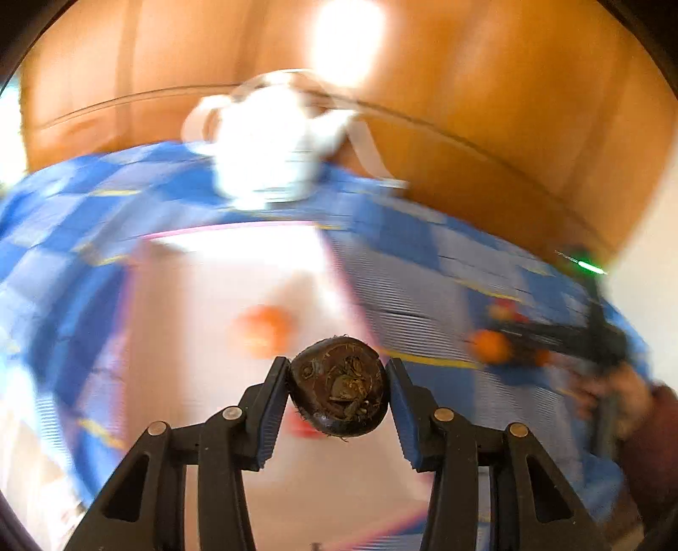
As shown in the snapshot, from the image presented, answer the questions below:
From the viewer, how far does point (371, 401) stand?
0.329 feet

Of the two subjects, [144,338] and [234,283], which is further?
[234,283]

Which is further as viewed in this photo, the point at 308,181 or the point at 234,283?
the point at 308,181

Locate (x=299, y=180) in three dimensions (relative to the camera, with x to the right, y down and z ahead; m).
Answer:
(-0.052, -0.163, 0.340)

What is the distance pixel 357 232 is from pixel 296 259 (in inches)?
4.25

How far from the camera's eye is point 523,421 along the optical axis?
20.4cm

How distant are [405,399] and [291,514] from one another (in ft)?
0.401

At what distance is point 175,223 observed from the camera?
285 millimetres

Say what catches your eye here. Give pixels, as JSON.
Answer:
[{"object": "small red fruit", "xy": [301, 426]}]

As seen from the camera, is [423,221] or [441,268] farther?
[423,221]

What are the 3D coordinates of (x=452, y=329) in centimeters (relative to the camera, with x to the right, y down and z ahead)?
(13.2, 3.9, 27.4)

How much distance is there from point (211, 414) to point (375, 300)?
189mm

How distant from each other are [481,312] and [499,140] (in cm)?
36.0

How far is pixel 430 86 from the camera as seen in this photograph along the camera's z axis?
0.335m

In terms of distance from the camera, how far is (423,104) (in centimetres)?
36.5

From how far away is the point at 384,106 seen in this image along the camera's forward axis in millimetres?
381

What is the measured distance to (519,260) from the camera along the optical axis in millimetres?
460

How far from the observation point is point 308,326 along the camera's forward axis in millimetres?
227
